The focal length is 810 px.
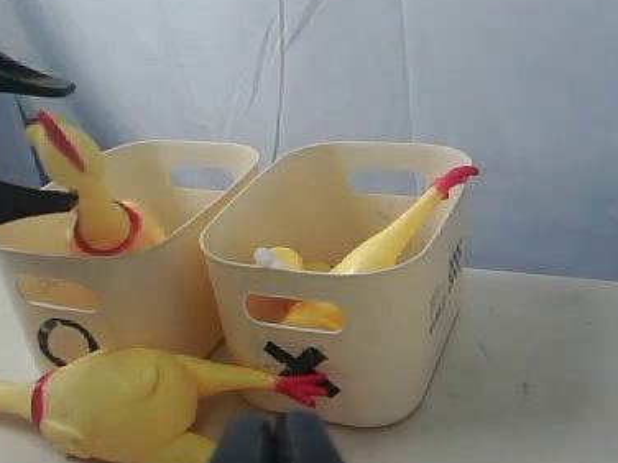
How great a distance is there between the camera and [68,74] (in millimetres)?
1182

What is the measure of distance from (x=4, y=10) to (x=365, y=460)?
35.94 inches

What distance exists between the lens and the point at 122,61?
43.88 inches

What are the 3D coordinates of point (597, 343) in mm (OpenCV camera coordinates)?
(241, 95, 690)

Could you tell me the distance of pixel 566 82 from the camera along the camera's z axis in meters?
0.839

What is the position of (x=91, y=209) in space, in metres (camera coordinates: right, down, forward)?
(-0.165, -0.017, 0.609)

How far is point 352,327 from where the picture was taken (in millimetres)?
565

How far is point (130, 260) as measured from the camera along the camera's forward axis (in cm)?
60.0

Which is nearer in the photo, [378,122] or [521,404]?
[521,404]

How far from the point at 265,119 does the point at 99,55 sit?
276mm

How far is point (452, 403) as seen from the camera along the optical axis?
2.091 ft

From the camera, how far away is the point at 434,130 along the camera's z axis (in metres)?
0.926

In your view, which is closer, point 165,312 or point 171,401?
point 171,401

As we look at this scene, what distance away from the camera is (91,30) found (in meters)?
1.115

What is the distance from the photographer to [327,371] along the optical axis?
23.34 inches

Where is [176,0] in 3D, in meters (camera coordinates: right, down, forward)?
(-0.166, -0.289, 1.021)

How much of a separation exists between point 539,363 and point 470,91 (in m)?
0.337

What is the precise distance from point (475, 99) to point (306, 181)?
235 millimetres

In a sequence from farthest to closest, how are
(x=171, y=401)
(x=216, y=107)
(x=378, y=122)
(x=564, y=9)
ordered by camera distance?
(x=216, y=107) > (x=378, y=122) > (x=564, y=9) > (x=171, y=401)

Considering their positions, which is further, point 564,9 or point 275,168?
point 564,9

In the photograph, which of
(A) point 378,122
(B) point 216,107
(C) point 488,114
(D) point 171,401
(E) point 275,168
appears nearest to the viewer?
(D) point 171,401

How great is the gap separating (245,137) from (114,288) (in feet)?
1.607

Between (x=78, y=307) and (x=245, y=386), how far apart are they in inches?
5.83
